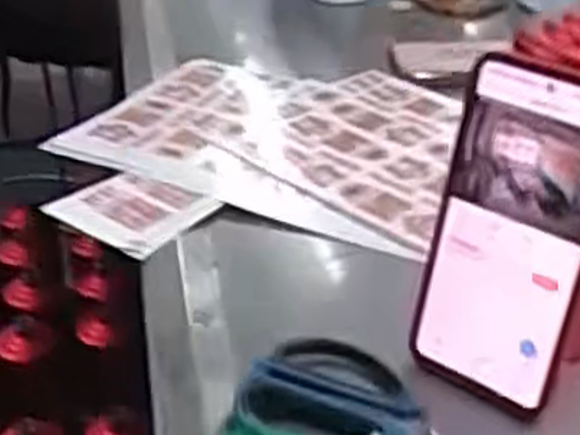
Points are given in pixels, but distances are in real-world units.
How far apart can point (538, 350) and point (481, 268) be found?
4.9cm

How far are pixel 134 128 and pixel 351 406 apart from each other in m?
0.34

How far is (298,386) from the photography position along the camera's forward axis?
1.694 ft

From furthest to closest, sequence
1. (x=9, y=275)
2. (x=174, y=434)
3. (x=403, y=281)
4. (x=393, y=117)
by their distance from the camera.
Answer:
(x=9, y=275) > (x=393, y=117) > (x=403, y=281) > (x=174, y=434)

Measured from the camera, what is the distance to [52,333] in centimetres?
127.2

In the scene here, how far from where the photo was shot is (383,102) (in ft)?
2.83

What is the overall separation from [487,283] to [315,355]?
0.319 ft

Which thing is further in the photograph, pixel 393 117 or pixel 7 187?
pixel 7 187

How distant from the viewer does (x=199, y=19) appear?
1.13 metres

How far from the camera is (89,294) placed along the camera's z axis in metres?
1.36

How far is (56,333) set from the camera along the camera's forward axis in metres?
1.28

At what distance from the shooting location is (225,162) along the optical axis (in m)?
0.74

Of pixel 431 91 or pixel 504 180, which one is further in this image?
pixel 431 91

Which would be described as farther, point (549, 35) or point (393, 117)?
point (393, 117)

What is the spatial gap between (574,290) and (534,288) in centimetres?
1.9

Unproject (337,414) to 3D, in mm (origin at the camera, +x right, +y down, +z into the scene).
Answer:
(24, 97, 501)

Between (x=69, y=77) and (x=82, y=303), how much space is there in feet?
1.87

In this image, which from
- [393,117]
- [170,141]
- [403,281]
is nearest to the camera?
[403,281]

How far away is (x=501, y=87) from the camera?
49.4 cm

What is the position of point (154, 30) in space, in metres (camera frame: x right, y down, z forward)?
(-0.156, -0.215, 1.184)

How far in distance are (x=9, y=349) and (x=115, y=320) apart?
135mm

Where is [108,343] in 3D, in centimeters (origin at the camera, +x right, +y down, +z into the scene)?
(-22.8, 15.8, 126.8)

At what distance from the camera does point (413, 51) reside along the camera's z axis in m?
1.03
